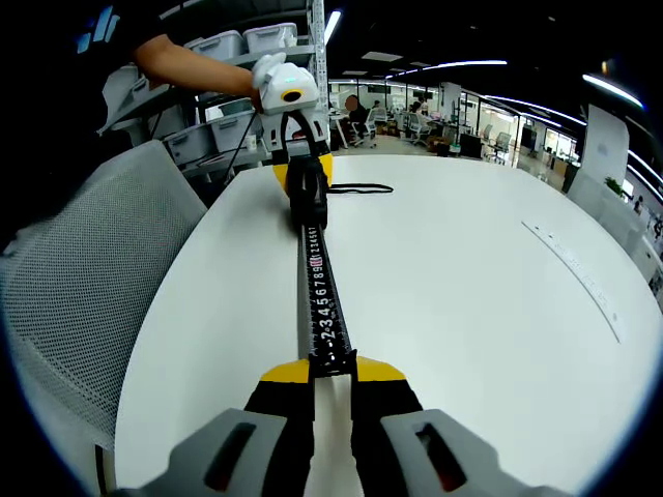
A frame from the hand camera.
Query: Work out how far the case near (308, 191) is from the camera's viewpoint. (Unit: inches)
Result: ~9.7in
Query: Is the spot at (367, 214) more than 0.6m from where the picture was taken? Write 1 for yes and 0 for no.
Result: 0
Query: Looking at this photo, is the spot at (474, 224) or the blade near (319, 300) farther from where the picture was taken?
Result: the spot at (474, 224)
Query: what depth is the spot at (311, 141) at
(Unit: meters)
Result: ~0.279m
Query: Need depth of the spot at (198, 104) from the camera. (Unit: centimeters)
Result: ~167.6cm
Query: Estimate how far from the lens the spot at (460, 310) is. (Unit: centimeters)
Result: ~16.9cm
